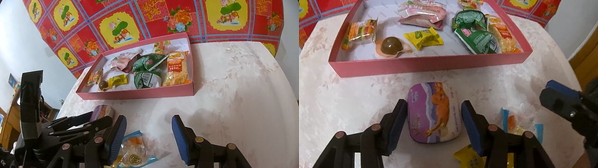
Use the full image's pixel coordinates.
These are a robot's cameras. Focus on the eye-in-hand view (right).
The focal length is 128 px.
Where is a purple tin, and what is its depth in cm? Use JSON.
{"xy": [433, 113], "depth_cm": 10.7}
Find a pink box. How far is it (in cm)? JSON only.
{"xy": [430, 65], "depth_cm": 14.1}
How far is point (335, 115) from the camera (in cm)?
10.5
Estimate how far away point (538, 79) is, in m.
0.169
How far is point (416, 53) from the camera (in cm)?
16.4
